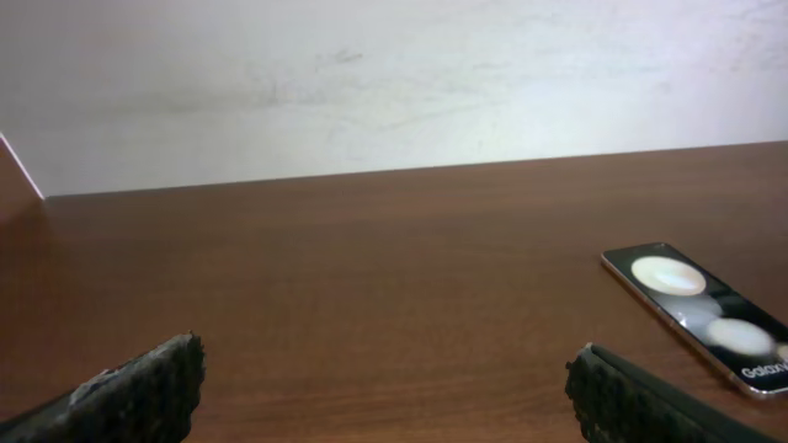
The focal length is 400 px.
The fingertips would come level with the phone at [727, 326] after a forward move of 16.3 cm.
With respect to the fingers, the phone at [727, 326] is located on the right.
